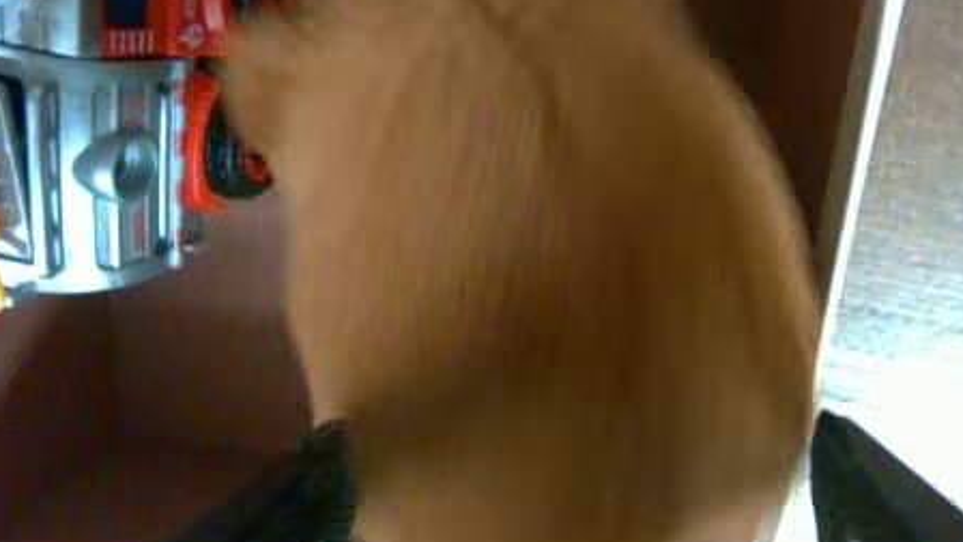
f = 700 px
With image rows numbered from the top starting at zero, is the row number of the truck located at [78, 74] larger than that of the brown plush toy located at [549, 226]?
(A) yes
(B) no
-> (B) no
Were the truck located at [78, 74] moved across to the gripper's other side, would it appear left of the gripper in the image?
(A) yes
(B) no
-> (B) no
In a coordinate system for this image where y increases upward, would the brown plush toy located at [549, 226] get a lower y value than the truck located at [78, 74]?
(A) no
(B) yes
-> (B) yes
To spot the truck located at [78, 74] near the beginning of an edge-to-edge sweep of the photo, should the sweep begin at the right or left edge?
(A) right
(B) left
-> (B) left
